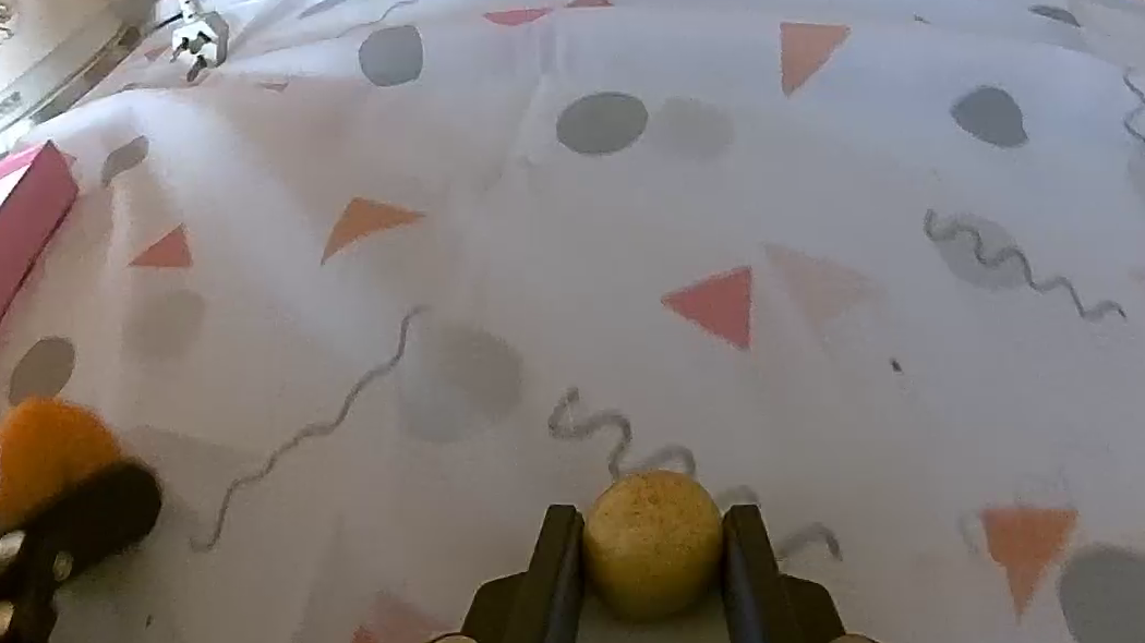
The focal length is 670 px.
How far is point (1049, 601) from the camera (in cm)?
11.3
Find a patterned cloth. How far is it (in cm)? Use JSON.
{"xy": [1080, 329], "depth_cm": 15.8}
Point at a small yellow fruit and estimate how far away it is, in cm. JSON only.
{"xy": [650, 541], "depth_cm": 10.7}
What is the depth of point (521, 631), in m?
0.083
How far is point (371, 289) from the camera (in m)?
0.175
